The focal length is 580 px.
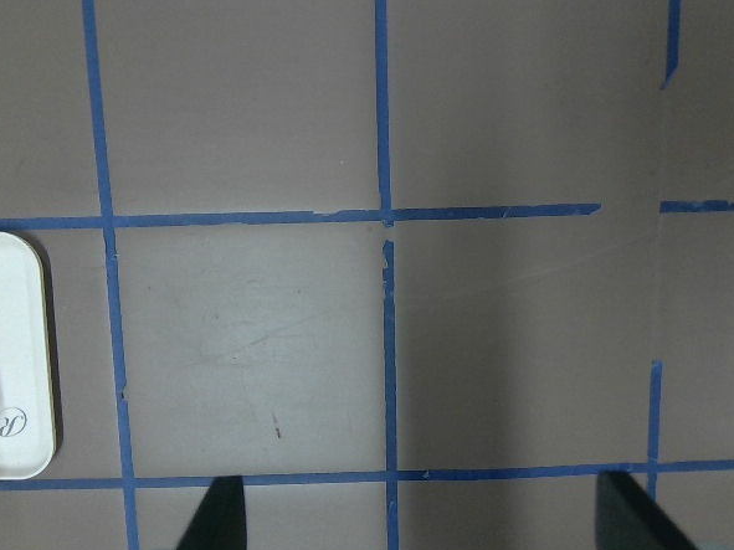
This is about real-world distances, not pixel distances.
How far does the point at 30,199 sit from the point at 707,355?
612 millimetres

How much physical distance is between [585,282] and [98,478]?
1.560 ft

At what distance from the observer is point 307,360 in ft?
1.69

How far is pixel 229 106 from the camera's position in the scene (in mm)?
488

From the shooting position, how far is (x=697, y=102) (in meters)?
0.49

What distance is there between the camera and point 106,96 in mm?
487

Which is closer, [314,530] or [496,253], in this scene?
[496,253]

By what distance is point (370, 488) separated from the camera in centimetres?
53.1

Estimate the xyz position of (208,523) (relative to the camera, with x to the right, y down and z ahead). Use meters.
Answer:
(-0.034, 0.052, 0.121)

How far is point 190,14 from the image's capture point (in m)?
0.48

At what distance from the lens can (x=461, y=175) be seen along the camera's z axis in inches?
19.49

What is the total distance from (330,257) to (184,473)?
0.792 ft

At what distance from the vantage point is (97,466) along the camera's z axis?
20.78 inches

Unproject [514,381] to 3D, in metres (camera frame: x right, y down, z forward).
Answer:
(0.133, 0.097, 0.518)

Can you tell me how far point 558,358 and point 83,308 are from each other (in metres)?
0.42

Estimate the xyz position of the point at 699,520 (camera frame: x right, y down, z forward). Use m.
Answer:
(0.313, 0.232, 0.536)

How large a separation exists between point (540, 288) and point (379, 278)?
143 mm

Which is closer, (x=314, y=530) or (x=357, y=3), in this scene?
(x=357, y=3)

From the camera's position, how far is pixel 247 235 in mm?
502

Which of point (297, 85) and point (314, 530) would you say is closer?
point (297, 85)

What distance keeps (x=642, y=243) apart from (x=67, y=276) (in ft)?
1.65
